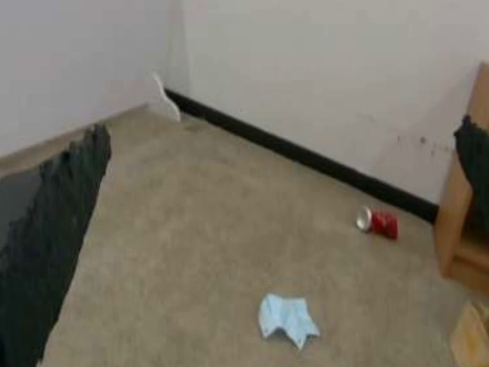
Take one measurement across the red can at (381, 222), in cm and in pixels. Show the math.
Real span ≈ 12.3 cm
Edges: (356, 217), (398, 227)
Apparent span = √((398 − 356)² + (227 − 217)²) = 43 px
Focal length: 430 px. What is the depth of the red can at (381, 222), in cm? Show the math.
Depth = focal length × real span ÷ apparent span = 430 × 12.3 ÷ 43 = 123.0 cm
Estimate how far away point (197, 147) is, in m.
1.422
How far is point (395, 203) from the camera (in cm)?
145.2
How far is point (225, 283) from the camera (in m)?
0.886
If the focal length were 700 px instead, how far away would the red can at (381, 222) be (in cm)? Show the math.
Depth = focal length × real span ÷ apparent span = 700 × 12.3 ÷ 43 = 200.2 cm
